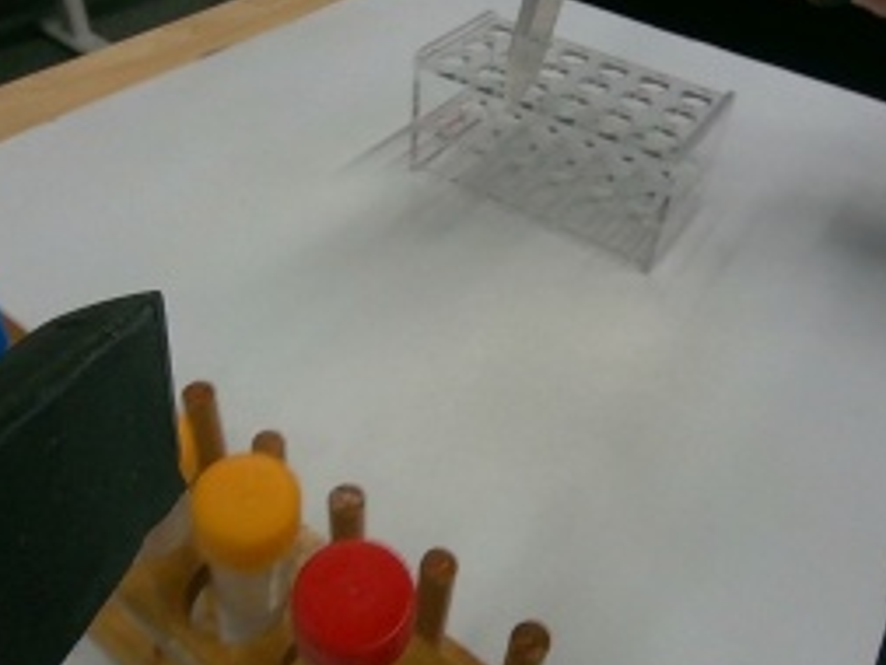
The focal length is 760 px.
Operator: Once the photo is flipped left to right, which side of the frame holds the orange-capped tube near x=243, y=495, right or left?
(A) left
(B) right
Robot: B
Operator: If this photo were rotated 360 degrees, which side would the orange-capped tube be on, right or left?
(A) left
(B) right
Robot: A
